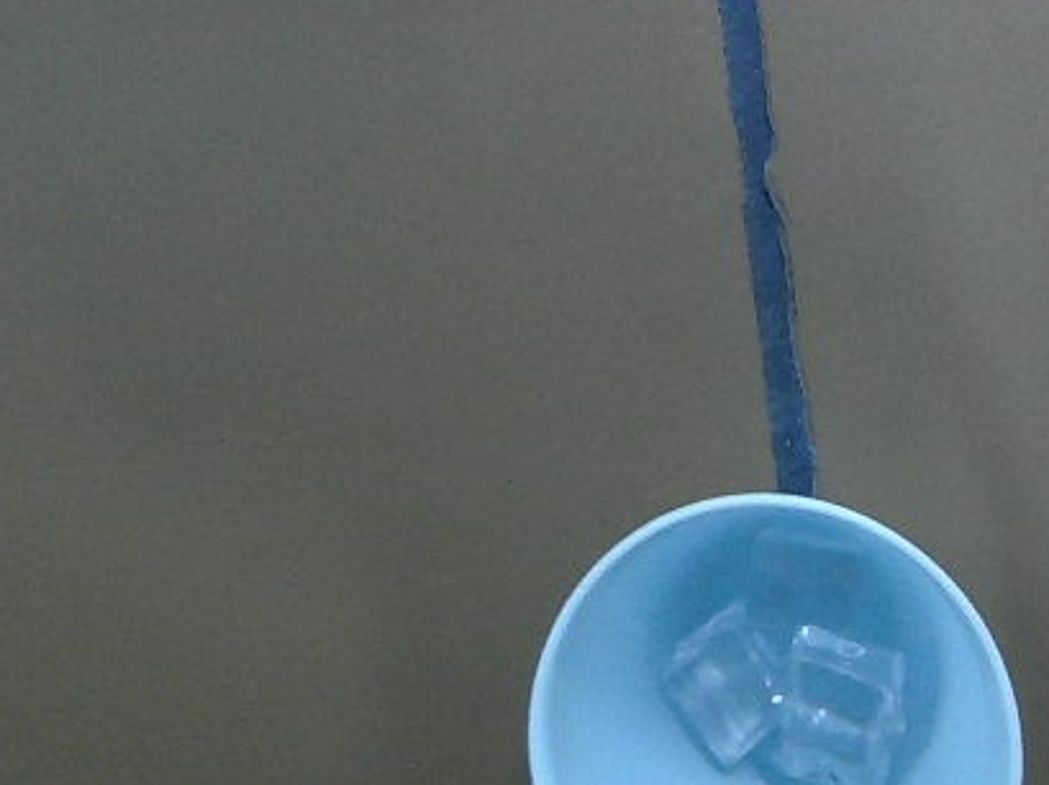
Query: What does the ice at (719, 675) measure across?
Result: Approx. 2.3 cm
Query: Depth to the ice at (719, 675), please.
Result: Approx. 25.8 cm
